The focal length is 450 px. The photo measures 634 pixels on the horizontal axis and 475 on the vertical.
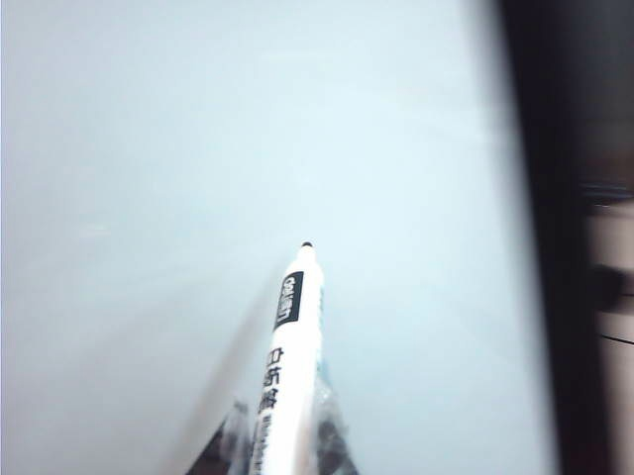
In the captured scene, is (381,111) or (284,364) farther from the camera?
(381,111)

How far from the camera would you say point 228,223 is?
224 mm

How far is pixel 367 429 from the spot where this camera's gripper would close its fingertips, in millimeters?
178

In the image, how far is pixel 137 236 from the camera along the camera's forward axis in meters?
0.229

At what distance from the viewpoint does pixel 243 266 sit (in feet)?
0.756

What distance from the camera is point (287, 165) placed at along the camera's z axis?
218mm

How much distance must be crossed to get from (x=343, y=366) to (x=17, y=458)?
0.200 meters

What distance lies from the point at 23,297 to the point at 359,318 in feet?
0.569

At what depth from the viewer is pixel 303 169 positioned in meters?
0.218

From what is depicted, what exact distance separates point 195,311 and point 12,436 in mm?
138

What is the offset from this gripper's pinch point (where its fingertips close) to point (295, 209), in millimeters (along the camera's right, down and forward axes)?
(-4, -50, 127)

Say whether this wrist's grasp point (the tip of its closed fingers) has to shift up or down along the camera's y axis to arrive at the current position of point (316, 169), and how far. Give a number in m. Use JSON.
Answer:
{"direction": "up", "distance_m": 0.069}

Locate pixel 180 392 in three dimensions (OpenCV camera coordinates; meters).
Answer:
(-0.078, 0.087, 0.250)

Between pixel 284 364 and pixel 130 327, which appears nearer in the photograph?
pixel 284 364

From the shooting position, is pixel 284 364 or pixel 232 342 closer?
pixel 284 364

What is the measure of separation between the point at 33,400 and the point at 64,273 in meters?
0.081

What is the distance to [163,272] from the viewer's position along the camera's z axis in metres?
0.229

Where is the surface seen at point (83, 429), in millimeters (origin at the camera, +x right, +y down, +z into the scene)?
(-136, 111, 257)

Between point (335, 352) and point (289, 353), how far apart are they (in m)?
0.129

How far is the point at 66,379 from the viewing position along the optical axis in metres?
0.246

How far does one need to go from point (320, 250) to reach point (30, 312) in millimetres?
153

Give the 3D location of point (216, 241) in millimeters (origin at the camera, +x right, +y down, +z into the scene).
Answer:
(-53, 3, 226)

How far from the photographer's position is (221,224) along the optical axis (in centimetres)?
22.4

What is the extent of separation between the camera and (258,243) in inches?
8.94

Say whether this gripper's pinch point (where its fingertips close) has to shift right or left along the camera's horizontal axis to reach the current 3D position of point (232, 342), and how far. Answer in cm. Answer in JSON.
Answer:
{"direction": "left", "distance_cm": 4.0}
